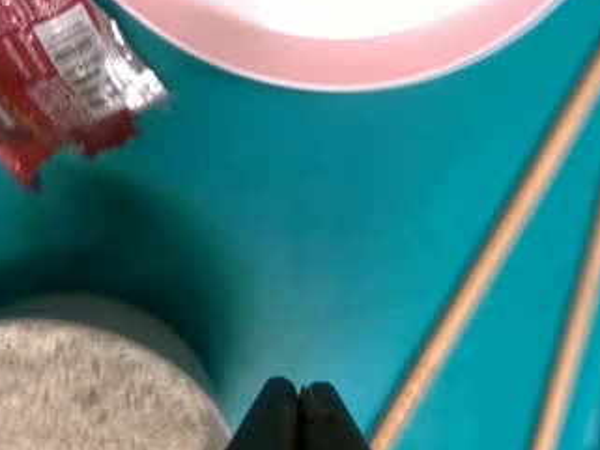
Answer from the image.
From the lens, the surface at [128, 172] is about 0.20m away.
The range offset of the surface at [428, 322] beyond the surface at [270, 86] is 0.03m.
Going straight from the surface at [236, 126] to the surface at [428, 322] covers 0.10m.
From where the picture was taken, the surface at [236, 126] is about 0.20m away.
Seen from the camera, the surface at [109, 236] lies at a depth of 0.21m.
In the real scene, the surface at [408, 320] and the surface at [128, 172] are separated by 0.11m, point to point.
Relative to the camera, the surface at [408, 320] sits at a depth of 0.23m.
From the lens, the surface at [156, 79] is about 0.19m away.
